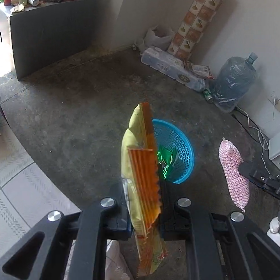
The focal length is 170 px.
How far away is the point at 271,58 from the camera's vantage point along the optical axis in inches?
35.89

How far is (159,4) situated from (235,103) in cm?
99.6

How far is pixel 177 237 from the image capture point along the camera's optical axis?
0.228 ft

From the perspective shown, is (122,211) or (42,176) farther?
(42,176)

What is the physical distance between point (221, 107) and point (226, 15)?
75.3 cm

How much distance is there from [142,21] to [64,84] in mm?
787

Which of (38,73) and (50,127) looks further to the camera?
(38,73)

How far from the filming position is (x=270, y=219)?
0.819 m

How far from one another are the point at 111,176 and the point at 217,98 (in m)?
0.953

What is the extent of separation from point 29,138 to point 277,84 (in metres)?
1.678

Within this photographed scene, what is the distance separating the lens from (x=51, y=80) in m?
0.864

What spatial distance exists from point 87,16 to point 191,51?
32.54 inches

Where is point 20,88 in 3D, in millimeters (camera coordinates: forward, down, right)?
(768, -274, -679)

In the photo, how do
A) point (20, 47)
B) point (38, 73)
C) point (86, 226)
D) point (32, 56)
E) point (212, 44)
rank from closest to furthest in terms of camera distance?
1. point (86, 226)
2. point (20, 47)
3. point (32, 56)
4. point (38, 73)
5. point (212, 44)

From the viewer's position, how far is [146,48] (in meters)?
1.229

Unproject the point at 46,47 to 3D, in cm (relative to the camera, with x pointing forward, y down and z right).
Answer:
(78.7, -52.3, -55.6)

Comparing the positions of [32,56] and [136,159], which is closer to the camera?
[136,159]

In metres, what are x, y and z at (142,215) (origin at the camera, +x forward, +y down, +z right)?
(0.073, 0.034, 0.001)

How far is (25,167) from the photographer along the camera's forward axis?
0.588 feet

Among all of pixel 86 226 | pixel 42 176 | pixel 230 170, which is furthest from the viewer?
pixel 230 170

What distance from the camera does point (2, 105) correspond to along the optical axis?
68.5cm

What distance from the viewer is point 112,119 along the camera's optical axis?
0.861 meters

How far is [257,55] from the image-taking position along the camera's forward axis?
0.977m
